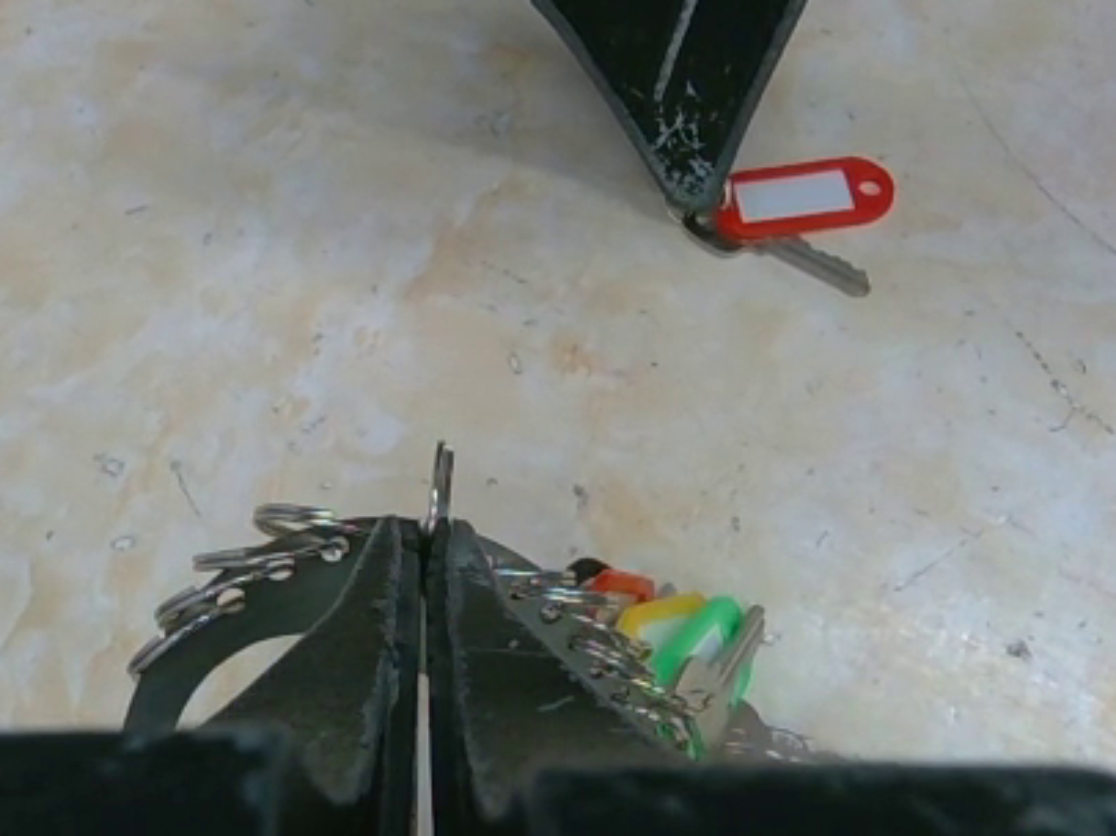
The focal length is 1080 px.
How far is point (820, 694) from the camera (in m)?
0.234
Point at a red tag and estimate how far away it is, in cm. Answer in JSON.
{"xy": [839, 191], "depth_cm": 29.4}
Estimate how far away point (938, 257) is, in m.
0.279
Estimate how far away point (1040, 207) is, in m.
0.279
